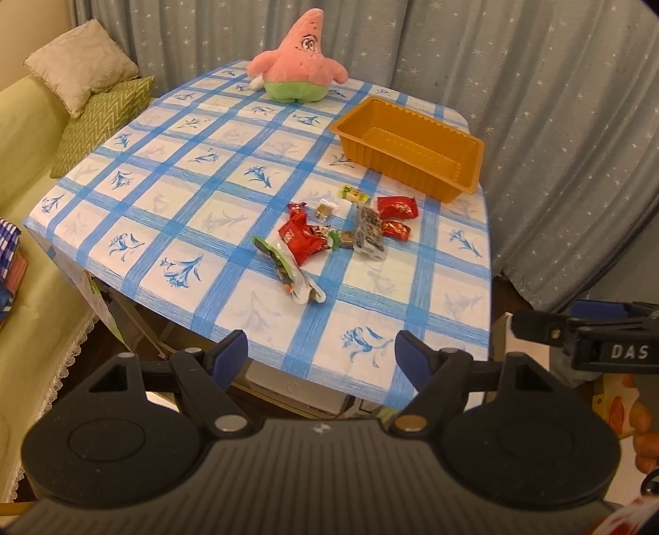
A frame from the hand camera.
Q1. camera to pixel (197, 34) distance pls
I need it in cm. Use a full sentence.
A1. Along the camera's viewing axis, pixel (197, 34) is 88.7 cm out.

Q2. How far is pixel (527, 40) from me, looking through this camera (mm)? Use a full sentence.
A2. Pixel (527, 40) has a depth from the camera of 612 mm.

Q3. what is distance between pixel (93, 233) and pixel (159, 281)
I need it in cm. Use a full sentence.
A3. From pixel (93, 233) to pixel (159, 281) it is 16.8 cm.

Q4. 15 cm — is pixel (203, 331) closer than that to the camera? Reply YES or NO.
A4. NO.

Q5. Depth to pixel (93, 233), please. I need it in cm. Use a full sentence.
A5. Pixel (93, 233) appears at a camera distance of 38.4 cm.

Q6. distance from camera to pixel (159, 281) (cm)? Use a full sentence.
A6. Seen from the camera, pixel (159, 281) lies at a depth of 35.5 cm.

